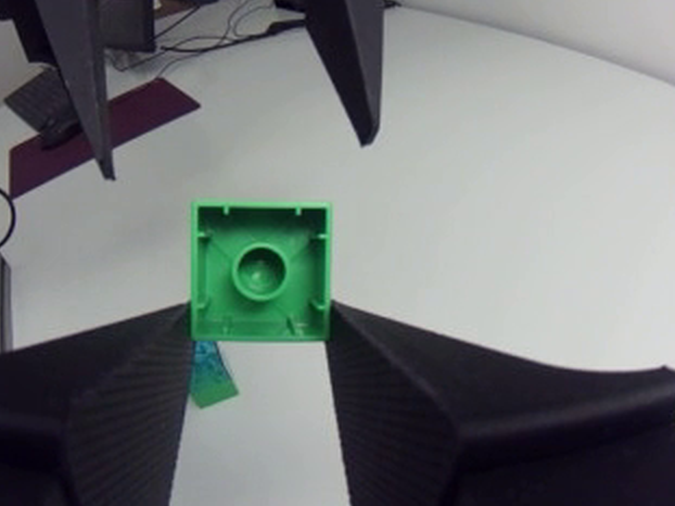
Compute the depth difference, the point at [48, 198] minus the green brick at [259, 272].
Around 50.7 centimetres
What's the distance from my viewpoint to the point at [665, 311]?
Around 32.4 centimetres
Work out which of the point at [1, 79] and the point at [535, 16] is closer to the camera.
The point at [535, 16]
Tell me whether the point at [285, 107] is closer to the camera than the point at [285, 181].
No
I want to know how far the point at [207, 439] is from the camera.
Around 32.1 centimetres
